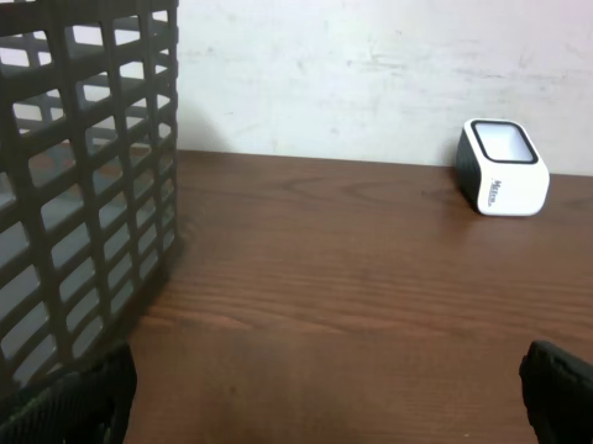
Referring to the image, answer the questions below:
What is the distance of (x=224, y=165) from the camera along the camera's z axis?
0.58m

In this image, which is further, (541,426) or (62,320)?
(62,320)

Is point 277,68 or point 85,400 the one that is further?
point 277,68

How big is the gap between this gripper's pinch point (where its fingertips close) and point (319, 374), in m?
0.21

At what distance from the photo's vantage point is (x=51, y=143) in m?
0.18

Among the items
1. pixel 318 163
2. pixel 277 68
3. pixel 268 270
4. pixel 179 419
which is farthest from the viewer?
pixel 318 163

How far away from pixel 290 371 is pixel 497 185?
0.34m

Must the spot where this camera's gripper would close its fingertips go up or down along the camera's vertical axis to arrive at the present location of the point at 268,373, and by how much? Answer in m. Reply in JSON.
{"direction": "down", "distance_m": 0.074}

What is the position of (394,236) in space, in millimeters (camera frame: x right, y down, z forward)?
(109, 16, 437)

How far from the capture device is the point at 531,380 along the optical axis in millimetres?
85

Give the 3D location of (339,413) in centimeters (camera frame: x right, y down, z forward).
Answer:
(2.8, 12.6, 26.1)

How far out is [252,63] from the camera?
550 millimetres

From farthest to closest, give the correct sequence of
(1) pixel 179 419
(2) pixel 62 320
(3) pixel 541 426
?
(1) pixel 179 419
(2) pixel 62 320
(3) pixel 541 426

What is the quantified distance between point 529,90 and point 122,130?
548 mm

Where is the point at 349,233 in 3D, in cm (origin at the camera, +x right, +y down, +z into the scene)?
(5.8, 1.3, 44.0)

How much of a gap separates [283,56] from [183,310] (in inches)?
14.52

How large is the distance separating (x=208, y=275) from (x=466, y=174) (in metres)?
0.35

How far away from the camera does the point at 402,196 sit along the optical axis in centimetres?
51.7

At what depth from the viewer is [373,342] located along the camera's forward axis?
31.2cm

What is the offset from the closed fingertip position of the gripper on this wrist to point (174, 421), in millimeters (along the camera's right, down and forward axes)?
(-82, 92, 162)

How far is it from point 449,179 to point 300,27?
29.2 cm

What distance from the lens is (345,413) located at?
261 millimetres

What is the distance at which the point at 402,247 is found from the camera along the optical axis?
419 mm

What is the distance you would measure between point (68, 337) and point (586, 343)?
14.77 inches

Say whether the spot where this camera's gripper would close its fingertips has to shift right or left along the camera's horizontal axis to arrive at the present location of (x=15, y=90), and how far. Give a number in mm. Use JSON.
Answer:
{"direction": "left", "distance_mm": 111}

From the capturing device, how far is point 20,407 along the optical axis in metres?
0.07
